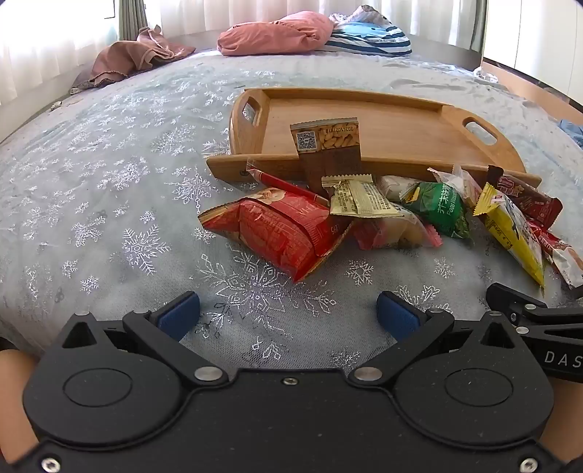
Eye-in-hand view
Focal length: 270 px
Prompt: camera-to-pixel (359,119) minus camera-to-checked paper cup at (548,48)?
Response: The camera can't see the checked paper cup from here.

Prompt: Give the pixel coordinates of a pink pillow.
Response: (277,33)

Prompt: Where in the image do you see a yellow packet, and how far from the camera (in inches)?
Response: (510,233), 5.6 in

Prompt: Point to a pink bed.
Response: I'd need a view that shows the pink bed, and this one doesn't.

